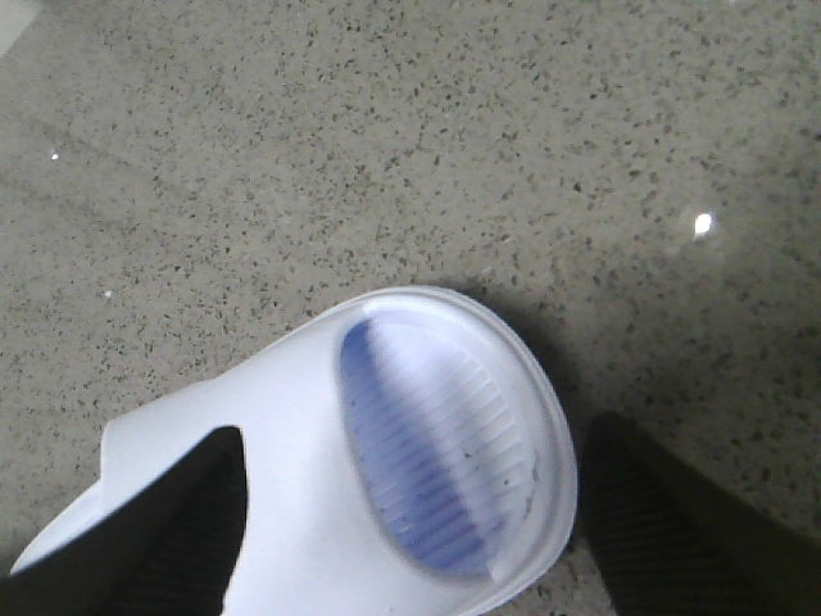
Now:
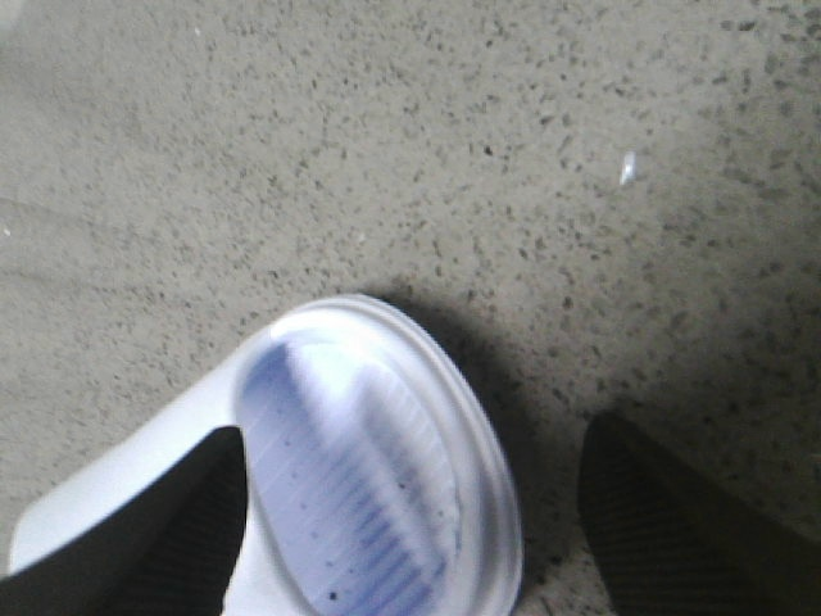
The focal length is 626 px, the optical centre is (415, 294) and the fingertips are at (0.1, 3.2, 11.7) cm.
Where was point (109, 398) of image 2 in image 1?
[157, 334]
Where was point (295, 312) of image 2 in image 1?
[385, 293]
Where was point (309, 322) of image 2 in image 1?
[401, 305]
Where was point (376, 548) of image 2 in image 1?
[432, 502]
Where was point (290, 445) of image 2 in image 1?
[356, 406]
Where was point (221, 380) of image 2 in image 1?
[318, 340]
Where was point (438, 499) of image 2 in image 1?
[504, 470]
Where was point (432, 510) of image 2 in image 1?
[497, 478]
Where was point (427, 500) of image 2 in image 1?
[492, 470]
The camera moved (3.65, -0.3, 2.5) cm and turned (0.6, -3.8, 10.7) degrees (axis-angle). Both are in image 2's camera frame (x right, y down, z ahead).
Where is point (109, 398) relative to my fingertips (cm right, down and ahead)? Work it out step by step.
Match in image 1: (157, 334)
Lens distortion: small
Without the rotation = (157, 334) rotated by (-0.6, 3.8, -10.7) degrees = (216, 382)
Disparity in x = 216 - 109 = 107 px
Pixels from centre = 216 - 415 = -199 px
Depth = (focal length × move right - pixels from centre × move ahead) / disparity = (626 × 3.65 - (-199) × 2.5) / 107 = (2284.9 - (-497.5)) / 107 = 2782.4 / 107 = 26.0 cm
Right of the camera = (x - centre x) × depth / focal length = (109 - 415) × 26.0 / 626 = -12.7 cm
Down from the camera = (y - centre y) × depth / focal length = (398 - 294) × 26.0 / 626 = 4.3 cm
From the fingertips = (right, down, depth) - fingertips = (-12.7, 4.3, 26.0) - (0.1, 3.2, 11.7) = (-12.8, 1.1, 14.3) cm
Between the fingers? no
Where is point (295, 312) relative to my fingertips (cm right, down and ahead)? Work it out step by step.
Match in image 1: (385, 293)
Lens distortion: small
Without the rotation = (385, 293) rotated by (-0.6, 3.8, -10.7) degrees = (427, 301)
Disparity in x = 427 - 295 = 132 px
Pixels from centre = 427 - 415 = 12 px
Depth = (focal length × move right - pixels from centre × move ahead) / disparity = (626 × 3.65 - 12 × 2.5) / 132 = (2284.9 - 30) / 132 = 2254.9 / 132 = 17.1 cm
Right of the camera = (x - centre x) × depth / focal length = (295 - 415) × 17.1 / 626 = -3.3 cm
Down from the camera = (y - centre y) × depth / focal length = (312 - 294) × 17.1 / 626 = 0.5 cm
From the fingertips = (right, down, depth) - fingertips = (-3.3, 0.5, 17.1) - (0.1, 3.2, 11.7) = (-3.4, -2.7, 5.4) cm
Between the fingers? no
